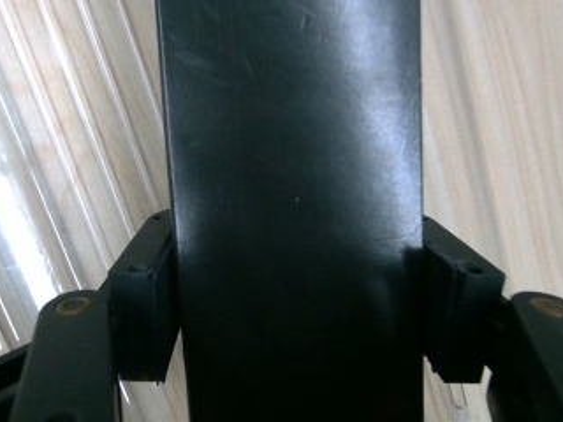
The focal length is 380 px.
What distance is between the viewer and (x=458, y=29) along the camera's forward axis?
0.490 feet

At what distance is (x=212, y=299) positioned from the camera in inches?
2.82

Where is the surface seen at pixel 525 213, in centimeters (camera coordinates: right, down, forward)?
(10.1, 0.1, 16.6)

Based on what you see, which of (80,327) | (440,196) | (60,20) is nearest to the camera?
(80,327)

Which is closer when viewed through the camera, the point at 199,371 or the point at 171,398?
the point at 199,371

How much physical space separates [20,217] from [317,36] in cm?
10.3

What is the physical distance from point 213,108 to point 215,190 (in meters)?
0.015

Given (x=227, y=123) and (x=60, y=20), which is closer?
(x=227, y=123)

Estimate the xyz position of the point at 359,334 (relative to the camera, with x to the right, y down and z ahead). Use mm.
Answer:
(15, 24, 74)

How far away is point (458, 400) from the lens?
6.58 inches

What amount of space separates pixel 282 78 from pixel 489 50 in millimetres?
122

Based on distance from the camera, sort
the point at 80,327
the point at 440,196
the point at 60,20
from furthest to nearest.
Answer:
the point at 440,196
the point at 60,20
the point at 80,327

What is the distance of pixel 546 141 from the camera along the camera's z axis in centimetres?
16.6

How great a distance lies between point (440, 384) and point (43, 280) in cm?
15.8

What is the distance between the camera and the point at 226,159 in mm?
71

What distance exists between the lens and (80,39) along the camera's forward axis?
0.367ft

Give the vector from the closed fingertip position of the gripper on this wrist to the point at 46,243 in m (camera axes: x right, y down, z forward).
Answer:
(-0.075, 0.004, 0.003)

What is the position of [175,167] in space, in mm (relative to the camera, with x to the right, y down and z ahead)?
(-20, -8, 70)

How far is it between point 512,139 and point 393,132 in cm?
11.4

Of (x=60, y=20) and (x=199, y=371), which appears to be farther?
(x=60, y=20)

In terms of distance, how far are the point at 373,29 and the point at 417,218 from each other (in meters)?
0.036

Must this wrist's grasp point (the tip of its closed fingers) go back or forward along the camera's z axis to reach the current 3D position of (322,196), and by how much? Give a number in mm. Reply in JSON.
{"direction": "back", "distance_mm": 41}

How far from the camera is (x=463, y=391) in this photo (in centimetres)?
16.8

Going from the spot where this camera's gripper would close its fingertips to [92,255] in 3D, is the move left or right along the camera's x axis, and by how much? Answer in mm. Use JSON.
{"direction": "left", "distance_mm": 62}

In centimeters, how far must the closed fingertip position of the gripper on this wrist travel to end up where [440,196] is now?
7.5

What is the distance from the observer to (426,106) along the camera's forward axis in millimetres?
148

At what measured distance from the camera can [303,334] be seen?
0.073 m
